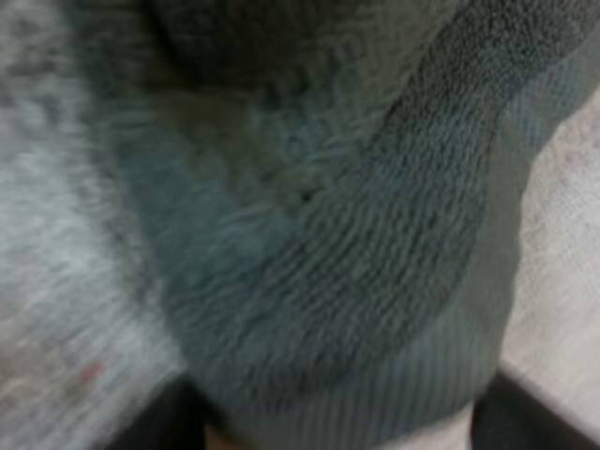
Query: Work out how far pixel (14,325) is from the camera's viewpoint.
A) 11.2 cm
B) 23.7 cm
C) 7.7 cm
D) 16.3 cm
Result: A
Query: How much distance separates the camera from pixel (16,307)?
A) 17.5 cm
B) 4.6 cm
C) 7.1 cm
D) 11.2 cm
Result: D
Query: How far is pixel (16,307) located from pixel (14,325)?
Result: 0.4 cm
